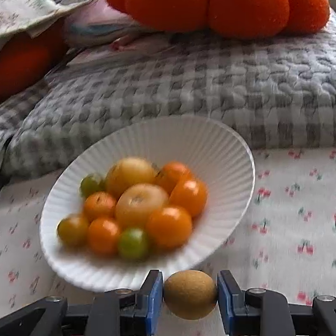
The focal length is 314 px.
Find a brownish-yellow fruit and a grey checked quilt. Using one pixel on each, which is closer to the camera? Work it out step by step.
Brownish-yellow fruit: pixel (189, 294), depth ≈ 12.8 cm
Grey checked quilt: pixel (234, 88), depth ≈ 33.1 cm
Depths: 12.8 < 33.1
Answer: brownish-yellow fruit
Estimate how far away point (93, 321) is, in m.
0.077
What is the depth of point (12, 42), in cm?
49.1
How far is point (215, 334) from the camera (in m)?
0.218
